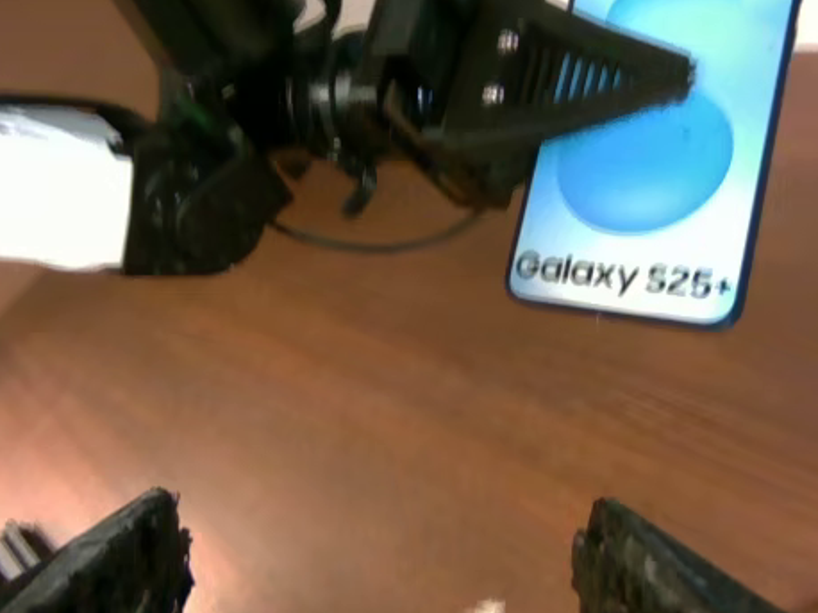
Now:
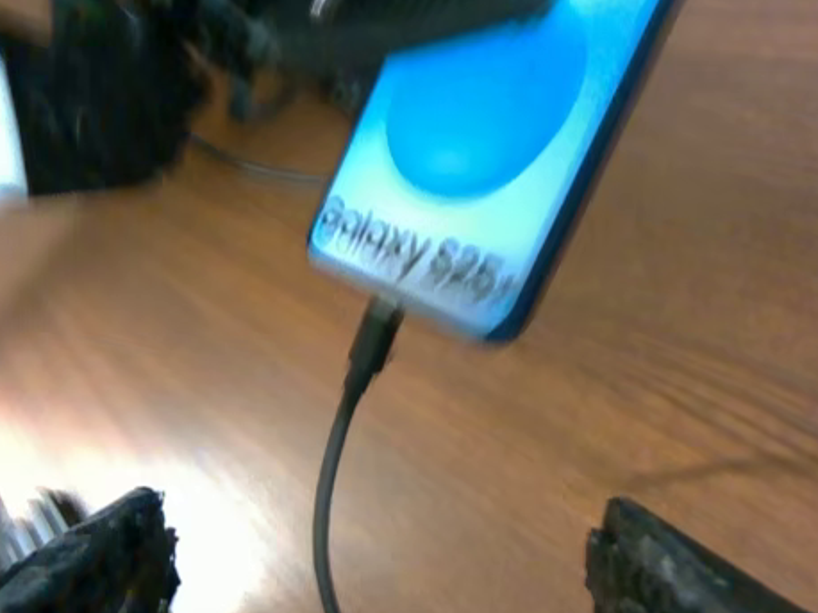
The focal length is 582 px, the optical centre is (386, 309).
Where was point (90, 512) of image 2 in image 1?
[56, 542]
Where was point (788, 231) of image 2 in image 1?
hidden
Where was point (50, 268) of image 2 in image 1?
[17, 317]
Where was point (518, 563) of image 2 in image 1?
[476, 552]
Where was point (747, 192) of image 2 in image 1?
hidden
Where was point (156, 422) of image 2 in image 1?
[129, 454]
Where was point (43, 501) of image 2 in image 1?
[9, 531]
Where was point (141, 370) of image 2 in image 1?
[115, 408]
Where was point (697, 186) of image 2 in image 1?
hidden
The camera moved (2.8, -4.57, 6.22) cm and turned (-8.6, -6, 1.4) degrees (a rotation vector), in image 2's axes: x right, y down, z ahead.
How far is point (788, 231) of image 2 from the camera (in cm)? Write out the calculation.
Same point in image 1: hidden, so can't triangulate
Depth ≈ 35.0 cm
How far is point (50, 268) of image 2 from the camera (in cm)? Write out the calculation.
Same point in image 1: (17, 317)
Lens distortion: small
Without the rotation = (17, 317) rotated by (8.6, 6, -1.4) degrees = (94, 239)
Disparity in x = 94 - 50 = 44 px
Pixels from centre = 94 - 386 = -292 px
Depth = (focal length * move right - pixels from centre * move ahead) / disparity = (582 * 2.8 - (-292) * 6.22) / 44 = (1629.6 - (-1816.24)) / 44 = 3445.84 / 44 = 78.3 cm
